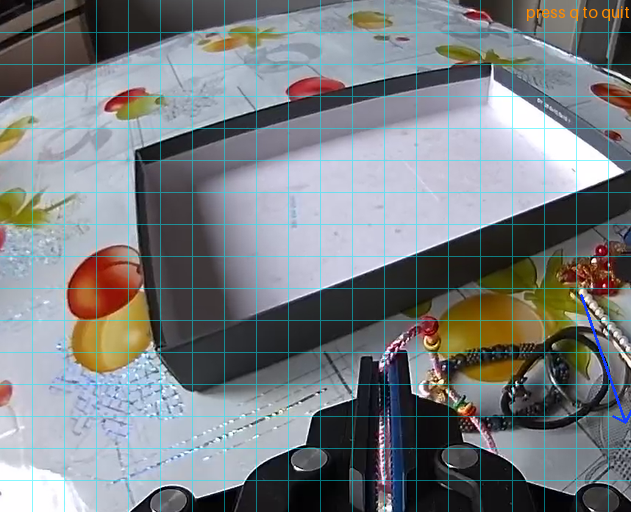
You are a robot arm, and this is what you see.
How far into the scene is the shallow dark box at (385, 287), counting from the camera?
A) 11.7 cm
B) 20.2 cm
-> B
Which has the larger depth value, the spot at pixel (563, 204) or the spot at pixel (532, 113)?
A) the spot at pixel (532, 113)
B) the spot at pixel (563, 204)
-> A
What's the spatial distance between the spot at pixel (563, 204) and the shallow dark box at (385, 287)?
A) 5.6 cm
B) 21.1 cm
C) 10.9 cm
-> C
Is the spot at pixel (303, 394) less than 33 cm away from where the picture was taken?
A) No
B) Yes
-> B
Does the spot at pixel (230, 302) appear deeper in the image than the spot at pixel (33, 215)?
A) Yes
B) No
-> B
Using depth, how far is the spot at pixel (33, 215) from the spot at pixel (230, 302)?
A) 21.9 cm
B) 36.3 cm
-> A
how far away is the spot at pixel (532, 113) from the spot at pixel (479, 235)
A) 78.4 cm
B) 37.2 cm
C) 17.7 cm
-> C
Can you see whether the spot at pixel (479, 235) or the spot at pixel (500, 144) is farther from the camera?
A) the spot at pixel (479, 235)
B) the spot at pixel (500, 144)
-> B
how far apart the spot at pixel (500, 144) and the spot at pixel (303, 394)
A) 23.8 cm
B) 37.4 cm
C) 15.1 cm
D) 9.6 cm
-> A
